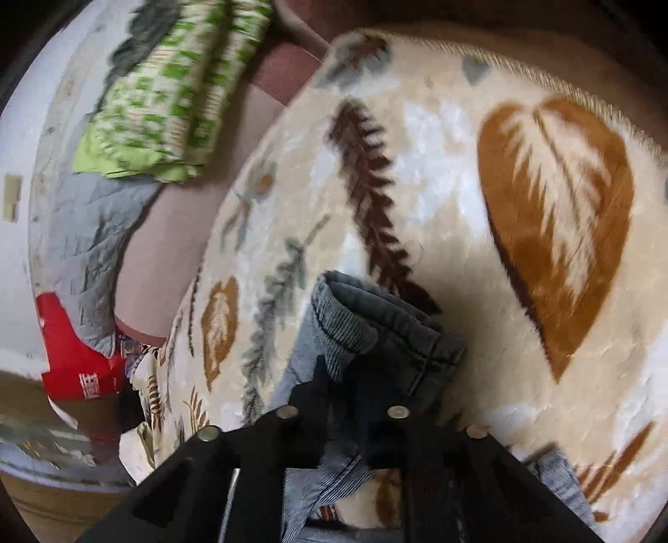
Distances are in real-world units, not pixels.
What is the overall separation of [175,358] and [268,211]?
0.371 metres

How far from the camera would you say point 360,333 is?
10.4cm

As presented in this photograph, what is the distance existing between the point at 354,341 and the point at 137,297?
567 mm

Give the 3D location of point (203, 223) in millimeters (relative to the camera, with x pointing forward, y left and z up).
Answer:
(392, 233, 122)

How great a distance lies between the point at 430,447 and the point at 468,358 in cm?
6.7

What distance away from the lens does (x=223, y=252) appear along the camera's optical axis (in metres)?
0.343

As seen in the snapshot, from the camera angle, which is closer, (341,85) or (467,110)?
(467,110)

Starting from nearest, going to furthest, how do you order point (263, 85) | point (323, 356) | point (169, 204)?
point (323, 356) → point (263, 85) → point (169, 204)

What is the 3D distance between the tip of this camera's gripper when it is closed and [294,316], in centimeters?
8.5

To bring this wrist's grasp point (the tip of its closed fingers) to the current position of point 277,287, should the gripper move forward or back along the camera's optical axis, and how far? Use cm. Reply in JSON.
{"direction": "forward", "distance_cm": 10.1}

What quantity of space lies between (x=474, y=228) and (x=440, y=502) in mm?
129

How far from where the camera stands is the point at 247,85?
0.256 m

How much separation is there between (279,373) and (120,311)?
0.551 m

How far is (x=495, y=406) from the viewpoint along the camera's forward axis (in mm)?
99

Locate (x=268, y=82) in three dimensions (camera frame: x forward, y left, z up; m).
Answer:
(0.265, 0.099, 0.302)

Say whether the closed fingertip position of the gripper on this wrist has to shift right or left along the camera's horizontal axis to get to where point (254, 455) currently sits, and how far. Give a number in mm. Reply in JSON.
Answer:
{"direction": "left", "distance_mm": 24}

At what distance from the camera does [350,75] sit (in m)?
0.221

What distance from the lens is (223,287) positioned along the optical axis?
0.318 metres

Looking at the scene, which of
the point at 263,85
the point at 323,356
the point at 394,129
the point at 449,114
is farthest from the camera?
the point at 263,85

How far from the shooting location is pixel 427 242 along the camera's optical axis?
0.143m

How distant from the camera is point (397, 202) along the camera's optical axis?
0.528 feet

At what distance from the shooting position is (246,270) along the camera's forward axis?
0.282m

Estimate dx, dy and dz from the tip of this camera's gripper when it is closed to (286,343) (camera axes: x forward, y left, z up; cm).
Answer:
(7.5, 4.2, -0.4)

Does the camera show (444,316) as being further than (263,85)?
No

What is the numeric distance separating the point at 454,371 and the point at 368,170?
0.503 ft

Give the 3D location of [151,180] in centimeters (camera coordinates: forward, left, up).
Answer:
(30.1, 29.5, 18.1)

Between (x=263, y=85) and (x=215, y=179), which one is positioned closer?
(x=263, y=85)
